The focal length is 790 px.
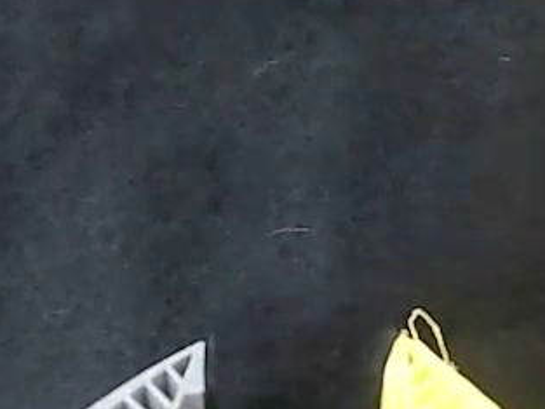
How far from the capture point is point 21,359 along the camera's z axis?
0.444ft

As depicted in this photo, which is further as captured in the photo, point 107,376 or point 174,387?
point 107,376

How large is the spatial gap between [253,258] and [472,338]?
0.04 meters

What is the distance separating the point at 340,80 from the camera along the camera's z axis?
14.4 centimetres

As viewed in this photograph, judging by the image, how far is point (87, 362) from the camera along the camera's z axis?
0.444ft

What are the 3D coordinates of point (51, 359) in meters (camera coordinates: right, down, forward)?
(-0.038, 0.027, 0.135)

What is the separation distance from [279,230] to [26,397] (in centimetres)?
5.2

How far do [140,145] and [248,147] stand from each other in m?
0.02

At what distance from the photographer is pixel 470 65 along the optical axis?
0.14 m

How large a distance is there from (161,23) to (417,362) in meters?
0.08

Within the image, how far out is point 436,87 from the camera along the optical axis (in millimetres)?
143

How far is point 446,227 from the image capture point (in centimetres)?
13.9

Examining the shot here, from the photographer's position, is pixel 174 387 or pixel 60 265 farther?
pixel 60 265

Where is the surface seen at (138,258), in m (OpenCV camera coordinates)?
(-0.024, 0.010, 0.139)

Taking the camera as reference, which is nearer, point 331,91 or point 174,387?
point 174,387

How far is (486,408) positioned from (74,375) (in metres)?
0.07

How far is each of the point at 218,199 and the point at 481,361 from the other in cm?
5.3

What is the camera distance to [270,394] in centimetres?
13.4

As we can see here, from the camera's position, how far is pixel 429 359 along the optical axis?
0.391 feet

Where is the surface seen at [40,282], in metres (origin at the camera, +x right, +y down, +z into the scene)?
(-0.041, 0.014, 0.138)

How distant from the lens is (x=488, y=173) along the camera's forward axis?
0.461 ft
